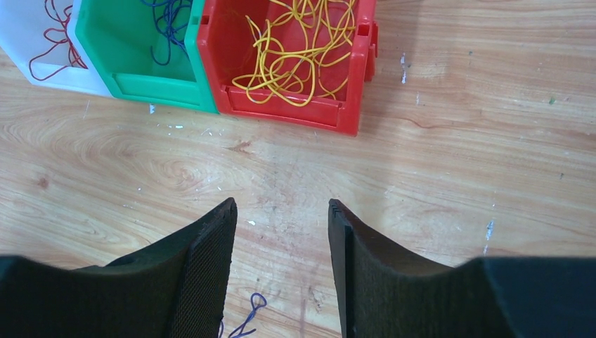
Which side of the frame, right or left, holds the small white plastic bin at column 25, row 20? left
To look directly at the green plastic bin at column 117, row 32, should a person sharing the camera's viewpoint turn left or right? left
Assuming grippers parked at each side edge of the image and the closer one picks things up, will the right gripper pick up the green plastic bin at column 117, row 32? no
